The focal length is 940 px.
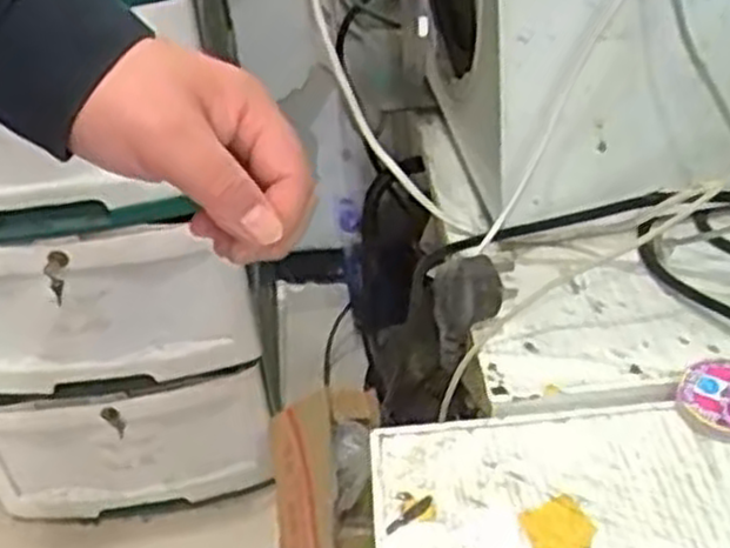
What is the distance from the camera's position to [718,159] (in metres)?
0.567

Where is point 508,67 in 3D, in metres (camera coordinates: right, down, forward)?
(0.080, -0.116, 0.524)

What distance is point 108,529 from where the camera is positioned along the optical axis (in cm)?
142.6

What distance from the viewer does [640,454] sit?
17.37 inches

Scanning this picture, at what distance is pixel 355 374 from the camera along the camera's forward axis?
170.1 cm

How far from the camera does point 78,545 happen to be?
1423mm

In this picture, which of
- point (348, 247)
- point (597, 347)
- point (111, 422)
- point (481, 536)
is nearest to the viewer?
point (481, 536)

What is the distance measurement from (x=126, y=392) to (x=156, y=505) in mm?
243

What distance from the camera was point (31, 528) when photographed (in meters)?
1.457

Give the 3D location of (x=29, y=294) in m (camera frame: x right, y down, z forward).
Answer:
(-0.397, 0.024, 1.122)

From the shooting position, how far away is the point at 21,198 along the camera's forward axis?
106.0 cm

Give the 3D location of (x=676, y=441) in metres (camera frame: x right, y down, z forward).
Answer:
(0.149, 0.080, 0.446)

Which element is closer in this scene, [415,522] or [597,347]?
[415,522]

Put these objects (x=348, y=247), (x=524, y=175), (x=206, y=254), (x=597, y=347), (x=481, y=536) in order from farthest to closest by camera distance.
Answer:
(x=348, y=247), (x=206, y=254), (x=524, y=175), (x=597, y=347), (x=481, y=536)

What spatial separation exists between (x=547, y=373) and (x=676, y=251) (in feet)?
0.397

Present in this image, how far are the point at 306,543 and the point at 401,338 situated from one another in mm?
296

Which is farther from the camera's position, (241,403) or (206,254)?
(241,403)

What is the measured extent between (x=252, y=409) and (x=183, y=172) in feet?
3.028

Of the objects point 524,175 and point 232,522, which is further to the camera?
point 232,522

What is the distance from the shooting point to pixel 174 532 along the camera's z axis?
4.628 feet

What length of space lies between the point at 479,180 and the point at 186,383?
71.4cm

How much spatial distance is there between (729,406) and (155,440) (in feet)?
3.224

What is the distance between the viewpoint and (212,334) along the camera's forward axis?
1.181m
